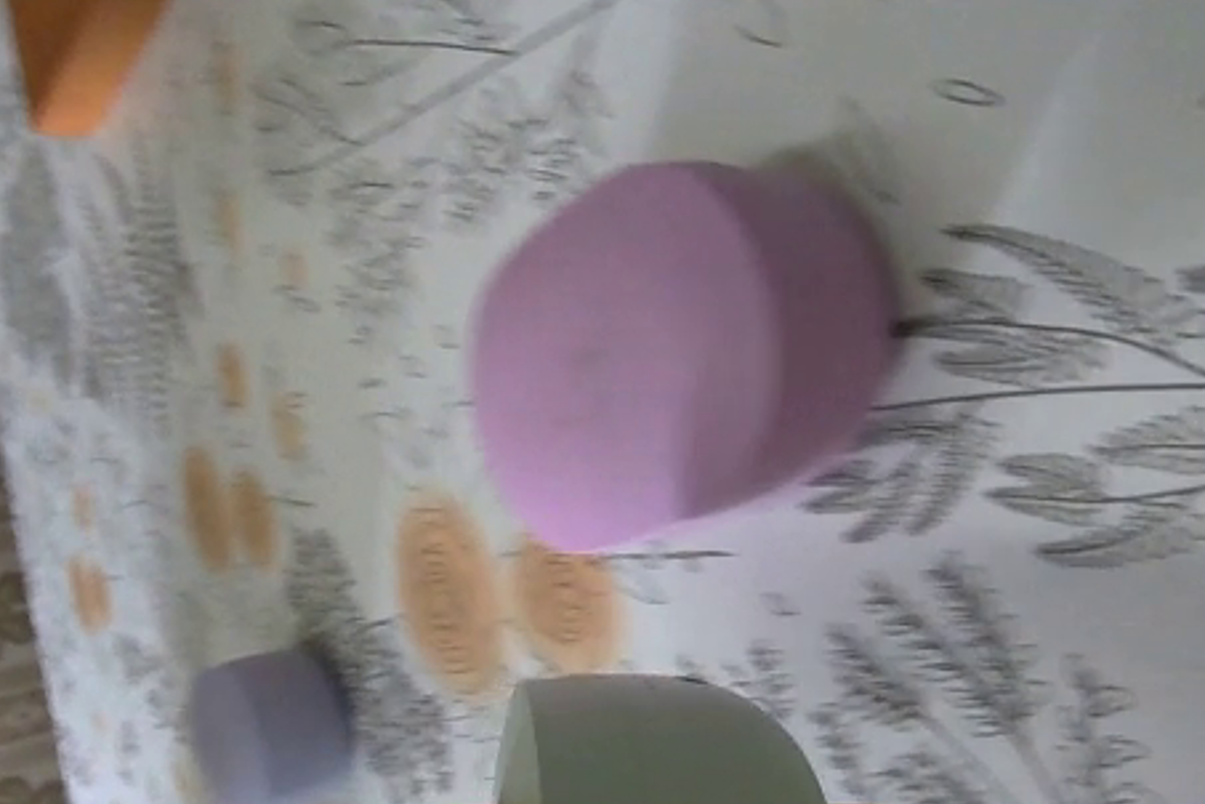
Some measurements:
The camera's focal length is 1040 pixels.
I need the width of the small lavender oval case at x=682, y=344. I need it in m. No need to be exact. Number only.

0.04

Find the distance between the small lavender oval case at x=682, y=344 and the camera. I need it in m. No need to be exact. Number only.

0.11

